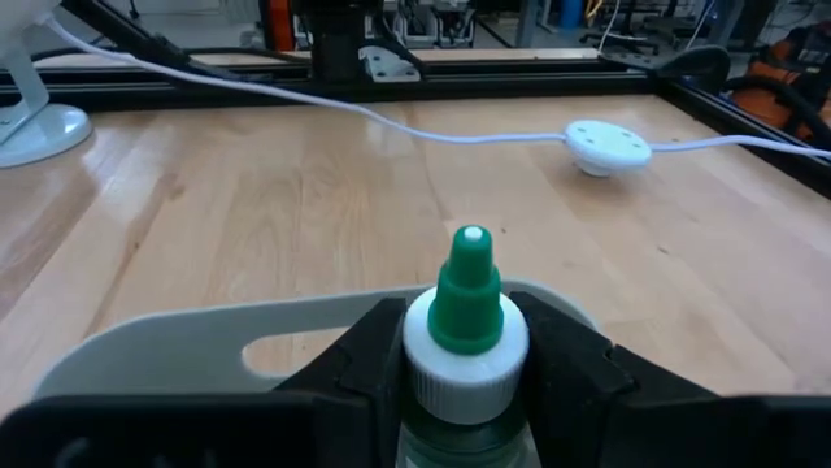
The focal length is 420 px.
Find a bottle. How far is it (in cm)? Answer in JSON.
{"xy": [465, 329], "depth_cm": 8.0}
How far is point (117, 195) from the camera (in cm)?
29.3
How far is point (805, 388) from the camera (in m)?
0.196
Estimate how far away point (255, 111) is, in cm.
40.5
